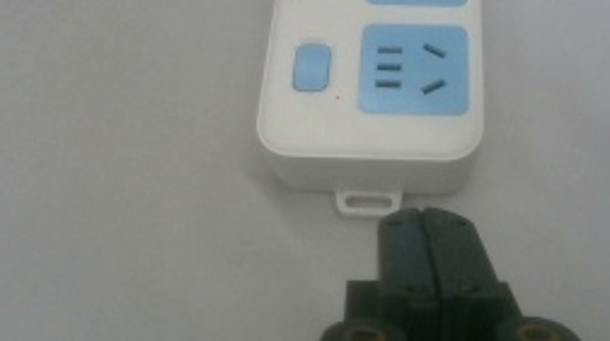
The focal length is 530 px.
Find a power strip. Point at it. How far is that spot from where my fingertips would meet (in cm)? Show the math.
Where the fingertips would meet: pixel (416, 245), depth ≈ 11.2 cm
Power strip: pixel (369, 110), depth ≈ 16.3 cm
Forward = object depth - fingertip depth = 16.3 - 11.2 = 5.1 cm
Right of the fingertips ≈ -1.0 cm
Down from the fingertips ≈ -3.9 cm
Straight-line distance = √(forward² + right² + down²) = √(5.1² + (-1.0)² + (-3.9)²) = 6.5 cm
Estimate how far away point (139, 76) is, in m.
0.204
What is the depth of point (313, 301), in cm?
17.2
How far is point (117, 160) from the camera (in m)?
0.191
